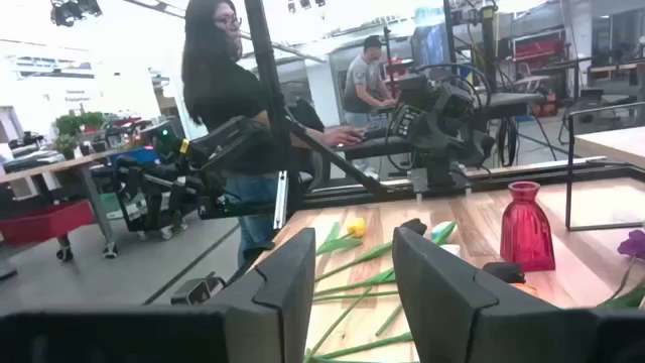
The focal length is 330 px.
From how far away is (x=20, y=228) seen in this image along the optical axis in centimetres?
286.1

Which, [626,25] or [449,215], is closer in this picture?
[449,215]

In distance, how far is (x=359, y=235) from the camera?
2.032ft

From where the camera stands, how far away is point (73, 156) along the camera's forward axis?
2.913 m

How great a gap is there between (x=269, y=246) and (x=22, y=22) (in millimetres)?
4519

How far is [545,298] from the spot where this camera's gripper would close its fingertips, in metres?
0.375

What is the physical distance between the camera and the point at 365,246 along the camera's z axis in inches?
22.89

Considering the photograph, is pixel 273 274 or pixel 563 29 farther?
pixel 563 29

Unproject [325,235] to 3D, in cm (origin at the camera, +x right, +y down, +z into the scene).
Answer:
(0.3, 10.5, 66.2)

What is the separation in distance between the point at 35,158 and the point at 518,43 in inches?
223.30

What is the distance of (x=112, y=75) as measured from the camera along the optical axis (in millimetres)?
3874

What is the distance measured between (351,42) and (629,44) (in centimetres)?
350.7

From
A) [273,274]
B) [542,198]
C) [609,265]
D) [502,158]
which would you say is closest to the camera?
[273,274]

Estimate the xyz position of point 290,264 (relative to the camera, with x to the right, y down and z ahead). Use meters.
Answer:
(-0.008, 0.019, 0.077)

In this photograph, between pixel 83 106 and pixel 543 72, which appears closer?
pixel 83 106

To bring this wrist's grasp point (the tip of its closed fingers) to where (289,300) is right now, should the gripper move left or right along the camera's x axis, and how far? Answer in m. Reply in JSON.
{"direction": "left", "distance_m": 0.017}

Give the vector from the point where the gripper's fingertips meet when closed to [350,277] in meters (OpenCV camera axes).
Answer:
(0.029, 0.123, 0.382)

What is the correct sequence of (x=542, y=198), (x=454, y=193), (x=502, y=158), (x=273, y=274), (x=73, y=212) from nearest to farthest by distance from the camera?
(x=273, y=274), (x=542, y=198), (x=454, y=193), (x=502, y=158), (x=73, y=212)

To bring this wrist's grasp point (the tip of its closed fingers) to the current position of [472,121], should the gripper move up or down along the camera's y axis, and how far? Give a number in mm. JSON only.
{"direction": "up", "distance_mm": 133}

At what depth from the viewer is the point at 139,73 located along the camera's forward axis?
3.927 metres

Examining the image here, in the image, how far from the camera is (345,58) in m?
4.586

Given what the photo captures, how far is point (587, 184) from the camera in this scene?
26.29 inches

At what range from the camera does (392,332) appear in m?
0.365

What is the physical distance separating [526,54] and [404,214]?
4.980 m

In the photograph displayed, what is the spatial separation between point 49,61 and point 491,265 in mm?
4778

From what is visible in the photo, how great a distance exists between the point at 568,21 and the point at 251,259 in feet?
17.874

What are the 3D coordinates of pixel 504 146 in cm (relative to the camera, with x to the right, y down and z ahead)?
(83.5, -16.8, 150.6)
